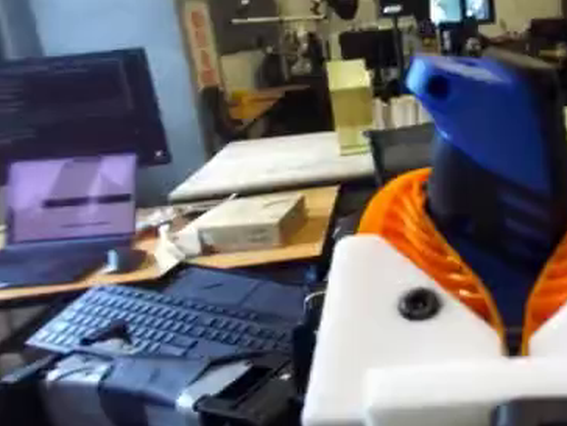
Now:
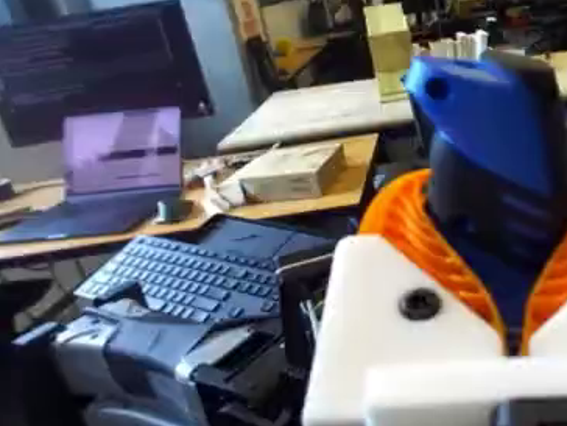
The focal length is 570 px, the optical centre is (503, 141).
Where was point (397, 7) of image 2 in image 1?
[360, 62]
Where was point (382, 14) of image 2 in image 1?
[344, 69]
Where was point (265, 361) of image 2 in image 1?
[267, 390]
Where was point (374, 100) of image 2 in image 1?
[334, 153]
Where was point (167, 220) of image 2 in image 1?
[119, 270]
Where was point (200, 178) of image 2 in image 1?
[153, 228]
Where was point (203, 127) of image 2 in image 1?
[149, 176]
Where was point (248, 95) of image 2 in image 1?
[201, 145]
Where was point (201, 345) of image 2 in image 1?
[201, 378]
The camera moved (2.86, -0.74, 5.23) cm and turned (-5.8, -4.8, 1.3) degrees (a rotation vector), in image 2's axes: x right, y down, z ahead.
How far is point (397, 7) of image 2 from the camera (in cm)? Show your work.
Same point in image 1: (360, 62)
Lens distortion: small
Corrected for the turn = (360, 62) rotated by (5.8, 4.8, -1.3) degrees = (405, 7)
Parallax in x = 405 − 397 = 8 px, too small to triangulate
Estimated depth ≈ 247.2 cm
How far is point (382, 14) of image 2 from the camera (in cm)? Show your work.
Same point in image 1: (344, 69)
Lens distortion: small
Corrected for the turn = (344, 69) rotated by (5.8, 4.8, -1.3) degrees = (390, 15)
Parallax in x = 390 − 382 = 8 px, too small to triangulate
Estimated depth ≈ 240.4 cm
